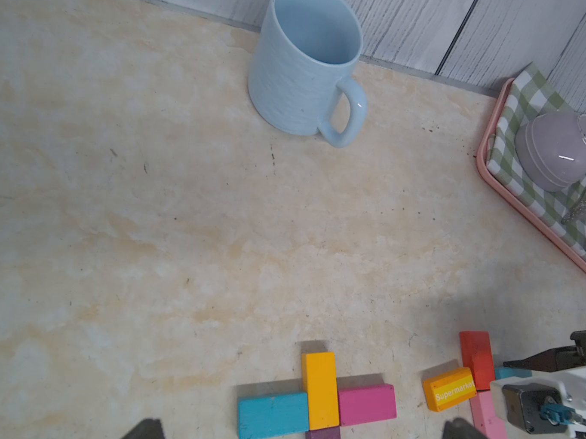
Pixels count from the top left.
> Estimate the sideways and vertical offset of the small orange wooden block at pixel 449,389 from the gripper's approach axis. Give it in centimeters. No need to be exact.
16 right, 16 down
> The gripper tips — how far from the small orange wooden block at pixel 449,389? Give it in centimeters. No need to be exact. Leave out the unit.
27
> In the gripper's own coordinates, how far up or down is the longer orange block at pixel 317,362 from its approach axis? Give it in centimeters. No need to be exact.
11 down
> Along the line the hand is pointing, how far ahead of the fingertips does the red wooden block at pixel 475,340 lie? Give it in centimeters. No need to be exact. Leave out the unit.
19
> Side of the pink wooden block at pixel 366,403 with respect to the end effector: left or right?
right
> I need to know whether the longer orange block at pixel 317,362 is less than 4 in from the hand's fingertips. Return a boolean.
false
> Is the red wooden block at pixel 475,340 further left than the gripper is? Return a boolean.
false
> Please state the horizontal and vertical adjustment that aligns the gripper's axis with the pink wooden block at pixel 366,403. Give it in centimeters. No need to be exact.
7 right, 14 down
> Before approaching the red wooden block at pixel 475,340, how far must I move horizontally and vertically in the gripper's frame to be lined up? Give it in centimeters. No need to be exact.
21 right, 13 down
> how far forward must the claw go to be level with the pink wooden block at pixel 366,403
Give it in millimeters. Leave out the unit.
122
